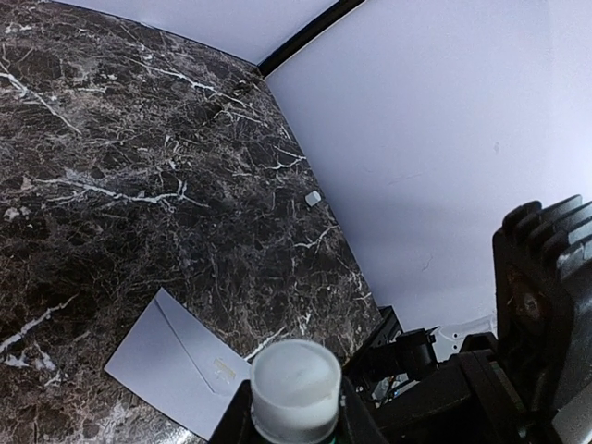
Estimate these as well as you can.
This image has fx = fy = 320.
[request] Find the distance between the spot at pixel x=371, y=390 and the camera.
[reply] 504 mm
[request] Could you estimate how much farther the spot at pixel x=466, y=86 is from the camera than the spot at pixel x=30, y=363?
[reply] 400 mm
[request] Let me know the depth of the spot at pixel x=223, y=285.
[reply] 380 mm
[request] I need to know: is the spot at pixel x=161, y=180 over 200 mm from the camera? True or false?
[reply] true
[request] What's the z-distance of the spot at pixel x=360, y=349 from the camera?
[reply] 553 mm
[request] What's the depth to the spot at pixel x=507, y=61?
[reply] 515 mm
